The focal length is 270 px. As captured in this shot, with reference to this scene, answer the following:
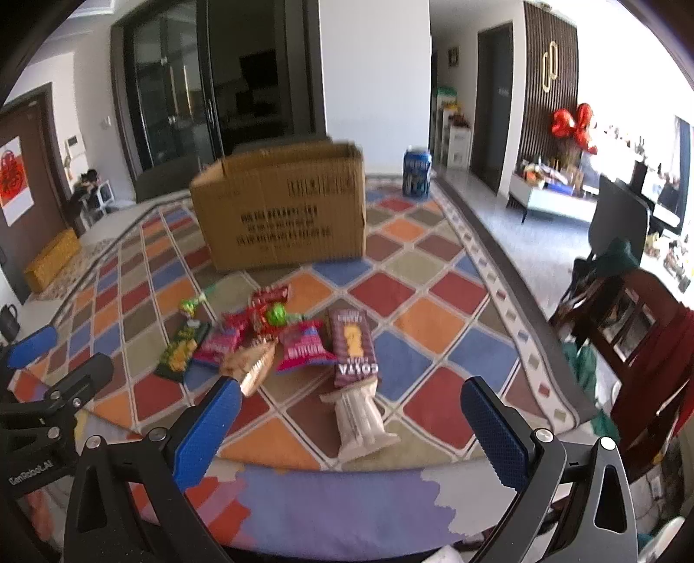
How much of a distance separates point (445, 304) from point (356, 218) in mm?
159

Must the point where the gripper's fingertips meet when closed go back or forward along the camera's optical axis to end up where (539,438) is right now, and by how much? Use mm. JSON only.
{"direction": "back", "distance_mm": 71}

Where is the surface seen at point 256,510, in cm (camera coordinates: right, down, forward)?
(-7.6, 17.1, 15.5)

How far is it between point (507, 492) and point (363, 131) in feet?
5.28

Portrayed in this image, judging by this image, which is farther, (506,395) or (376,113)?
(376,113)

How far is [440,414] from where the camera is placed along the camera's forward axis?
0.700 ft

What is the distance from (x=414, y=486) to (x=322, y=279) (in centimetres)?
27.7

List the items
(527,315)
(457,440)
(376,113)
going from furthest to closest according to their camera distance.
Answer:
(376,113), (527,315), (457,440)

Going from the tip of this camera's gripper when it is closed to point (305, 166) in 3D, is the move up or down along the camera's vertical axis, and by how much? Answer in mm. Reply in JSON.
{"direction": "up", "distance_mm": 191}

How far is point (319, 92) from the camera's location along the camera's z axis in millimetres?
1138

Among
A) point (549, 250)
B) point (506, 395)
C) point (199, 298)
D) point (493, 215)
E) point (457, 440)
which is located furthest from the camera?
point (493, 215)

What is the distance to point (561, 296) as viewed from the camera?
4.393ft

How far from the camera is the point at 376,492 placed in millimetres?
170

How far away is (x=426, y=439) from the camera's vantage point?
0.648 feet

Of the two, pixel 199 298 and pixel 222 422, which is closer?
pixel 222 422

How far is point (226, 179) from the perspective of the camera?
280 millimetres

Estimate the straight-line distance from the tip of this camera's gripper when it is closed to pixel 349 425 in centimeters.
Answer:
8.6

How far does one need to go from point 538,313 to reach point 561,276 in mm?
1733

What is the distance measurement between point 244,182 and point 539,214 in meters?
2.60

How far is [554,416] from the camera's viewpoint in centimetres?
19.1

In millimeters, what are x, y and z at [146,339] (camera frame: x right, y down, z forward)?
(-285, 58, 291)

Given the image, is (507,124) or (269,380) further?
(507,124)

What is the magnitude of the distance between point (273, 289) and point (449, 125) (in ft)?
12.54

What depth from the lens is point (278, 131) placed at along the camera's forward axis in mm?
2823

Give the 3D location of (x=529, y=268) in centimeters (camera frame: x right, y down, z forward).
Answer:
(123.7, -20.6, 154.8)

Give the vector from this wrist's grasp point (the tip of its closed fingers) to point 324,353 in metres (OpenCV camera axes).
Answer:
(-0.025, 0.014, 0.114)

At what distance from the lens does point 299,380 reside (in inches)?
9.93
